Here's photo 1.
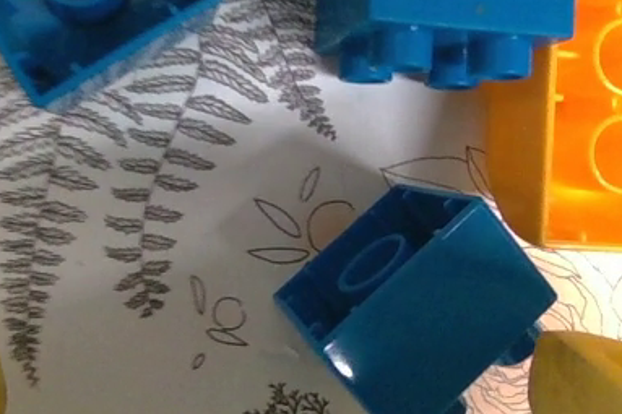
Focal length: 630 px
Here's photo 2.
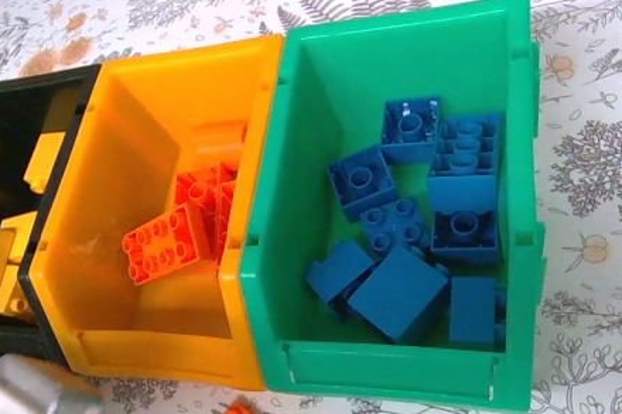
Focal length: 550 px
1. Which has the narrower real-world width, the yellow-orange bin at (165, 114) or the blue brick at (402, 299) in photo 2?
blue brick
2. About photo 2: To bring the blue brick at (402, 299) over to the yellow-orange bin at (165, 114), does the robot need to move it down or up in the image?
up
